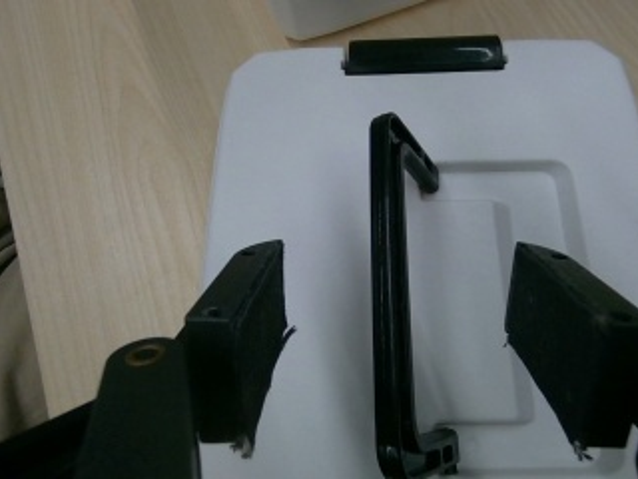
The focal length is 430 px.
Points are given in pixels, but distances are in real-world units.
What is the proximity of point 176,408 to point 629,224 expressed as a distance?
166mm

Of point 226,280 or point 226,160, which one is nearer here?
point 226,280

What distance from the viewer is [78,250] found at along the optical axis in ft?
0.680

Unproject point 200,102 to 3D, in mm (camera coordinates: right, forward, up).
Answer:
(-60, 226, 70)

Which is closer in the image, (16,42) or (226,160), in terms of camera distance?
(226,160)

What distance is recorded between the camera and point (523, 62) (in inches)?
7.08

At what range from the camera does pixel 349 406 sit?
0.478 feet

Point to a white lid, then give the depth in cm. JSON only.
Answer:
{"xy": [302, 150], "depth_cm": 17.9}

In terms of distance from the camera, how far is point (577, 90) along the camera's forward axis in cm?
17.2

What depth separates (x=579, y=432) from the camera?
2.85 inches

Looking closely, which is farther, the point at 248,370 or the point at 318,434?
the point at 318,434

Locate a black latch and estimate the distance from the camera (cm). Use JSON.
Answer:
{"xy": [423, 54], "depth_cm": 18.5}

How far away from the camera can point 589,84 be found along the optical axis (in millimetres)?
172

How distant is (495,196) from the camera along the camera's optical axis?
166 mm

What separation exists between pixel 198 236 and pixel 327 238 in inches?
2.70

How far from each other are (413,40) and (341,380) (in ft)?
0.477

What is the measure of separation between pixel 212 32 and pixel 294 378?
189 millimetres

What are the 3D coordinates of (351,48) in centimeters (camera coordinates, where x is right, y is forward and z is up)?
(1.5, 19.1, 8.4)

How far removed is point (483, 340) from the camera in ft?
0.482
